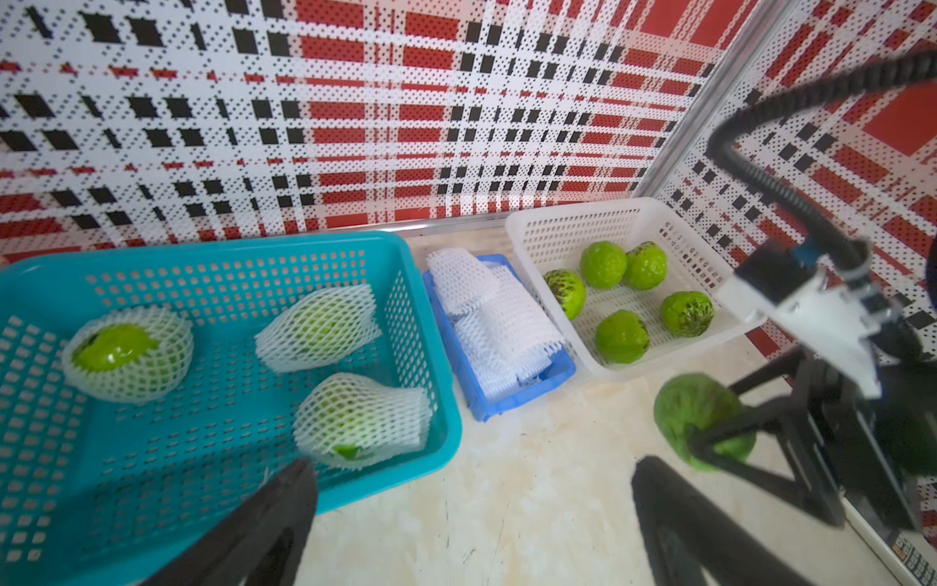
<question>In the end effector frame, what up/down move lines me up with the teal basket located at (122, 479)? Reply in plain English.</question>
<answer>I'd say 18.6 centimeters down.</answer>
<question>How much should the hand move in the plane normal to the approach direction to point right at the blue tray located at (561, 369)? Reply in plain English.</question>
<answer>In the end effector's frame, pointing the fingers straight at the blue tray located at (561, 369) calls for a shift of 11.2 centimeters right and 18.6 centimeters down.</answer>
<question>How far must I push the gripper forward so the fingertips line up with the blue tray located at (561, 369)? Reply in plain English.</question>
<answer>26.9 centimeters ahead.</answer>
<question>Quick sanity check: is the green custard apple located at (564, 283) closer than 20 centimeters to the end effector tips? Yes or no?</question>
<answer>no</answer>
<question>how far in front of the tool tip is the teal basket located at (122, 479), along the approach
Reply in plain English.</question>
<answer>The teal basket located at (122, 479): 12.8 centimeters.</answer>
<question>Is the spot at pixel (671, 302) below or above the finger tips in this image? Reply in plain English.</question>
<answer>The spot at pixel (671, 302) appears above the finger tips in the image.</answer>
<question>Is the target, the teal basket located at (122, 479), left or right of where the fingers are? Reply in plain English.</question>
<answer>That's left.</answer>
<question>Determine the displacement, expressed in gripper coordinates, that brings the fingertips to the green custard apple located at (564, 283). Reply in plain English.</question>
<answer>Shift 12.7 centimeters right, 11.4 centimeters down and 35.3 centimeters forward.</answer>
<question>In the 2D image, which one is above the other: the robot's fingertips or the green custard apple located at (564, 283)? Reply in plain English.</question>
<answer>The green custard apple located at (564, 283) appears above the robot's fingertips in the 2D image.</answer>
